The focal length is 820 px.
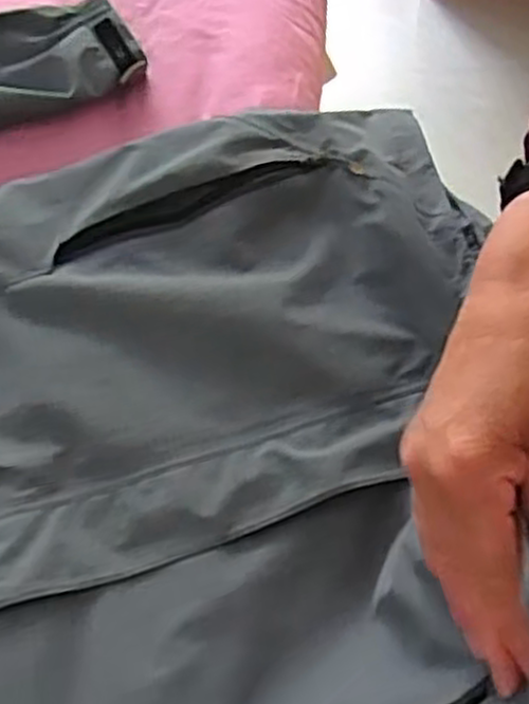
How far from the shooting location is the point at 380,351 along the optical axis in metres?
0.54

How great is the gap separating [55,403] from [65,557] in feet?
0.31

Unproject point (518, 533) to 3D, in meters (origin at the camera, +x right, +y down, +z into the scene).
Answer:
(0.091, 0.063, 0.292)

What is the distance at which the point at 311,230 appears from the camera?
0.58 meters

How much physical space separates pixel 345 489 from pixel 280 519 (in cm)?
4.0

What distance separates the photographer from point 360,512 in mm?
495

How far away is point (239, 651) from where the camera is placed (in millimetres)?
479

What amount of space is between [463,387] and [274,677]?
0.757 feet

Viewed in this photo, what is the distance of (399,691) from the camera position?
0.41 metres

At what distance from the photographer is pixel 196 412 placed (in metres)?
0.54

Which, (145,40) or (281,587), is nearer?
(281,587)

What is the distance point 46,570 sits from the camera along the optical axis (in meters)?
0.51

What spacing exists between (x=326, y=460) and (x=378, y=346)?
3.30 inches

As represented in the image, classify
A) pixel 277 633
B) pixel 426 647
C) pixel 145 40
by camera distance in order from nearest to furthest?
pixel 426 647 < pixel 277 633 < pixel 145 40

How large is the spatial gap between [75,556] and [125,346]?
0.417ft

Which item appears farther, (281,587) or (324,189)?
(324,189)

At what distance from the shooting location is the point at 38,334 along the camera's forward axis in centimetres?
57.4

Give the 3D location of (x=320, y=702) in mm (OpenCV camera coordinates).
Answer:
(32, 173, 448)

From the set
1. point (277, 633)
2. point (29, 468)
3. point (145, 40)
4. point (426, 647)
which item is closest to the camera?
point (426, 647)

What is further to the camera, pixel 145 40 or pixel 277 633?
pixel 145 40

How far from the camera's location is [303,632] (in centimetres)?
48.0

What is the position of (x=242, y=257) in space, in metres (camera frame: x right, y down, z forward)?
(-0.014, -0.067, 0.573)

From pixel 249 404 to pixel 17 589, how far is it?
0.16m
